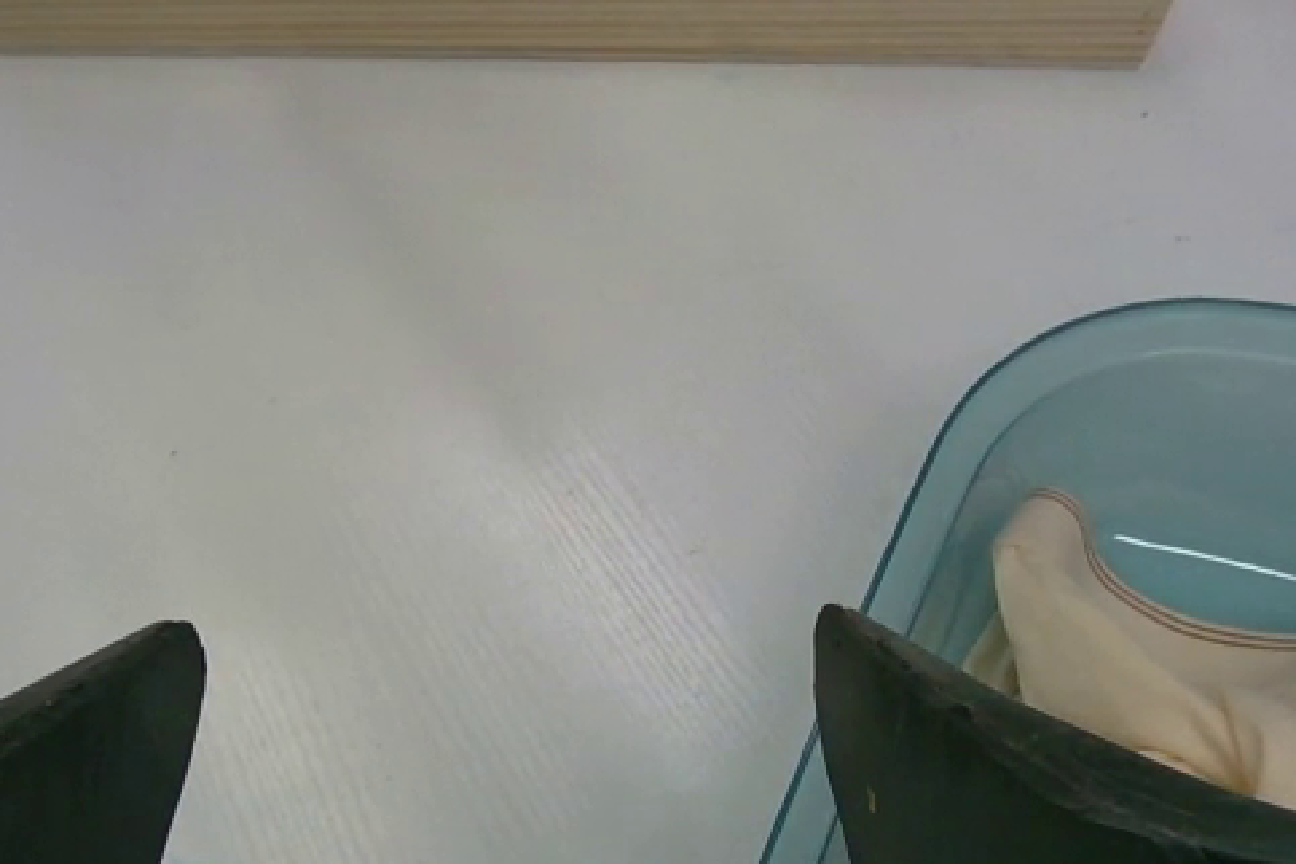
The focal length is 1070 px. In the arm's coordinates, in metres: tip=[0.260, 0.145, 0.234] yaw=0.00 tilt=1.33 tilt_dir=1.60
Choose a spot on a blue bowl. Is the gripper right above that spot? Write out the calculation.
Blue bowl: pixel (1219, 433)
Going straight down, the gripper lands at: (620, 852)
Gap right in the picture ≈ 0.183 m
Gap up in the picture ≈ 0.101 m
Picture right, in the arm's axes = (cos(yaw), sin(yaw)) = (cos(0.00), sin(0.00)) = (1.000, 0.000)
Picture up, in the arm's axes = (-sin(yaw), cos(yaw)) = (0.000, 1.000)
Move = gap right * picture right + gap up * picture up = 0.183 * (1.000, 0.000) + 0.101 * (0.000, 1.000) = (0.183, 0.101) m
New position = tip + move = (0.260, 0.145) + (0.183, 0.101) = (0.443, 0.246) m
Distance to move = sqrt(0.183^2 + 0.101^2) = 0.209 m
Lined up (within 0.02 m)? 0.209 >= 0.02, so no
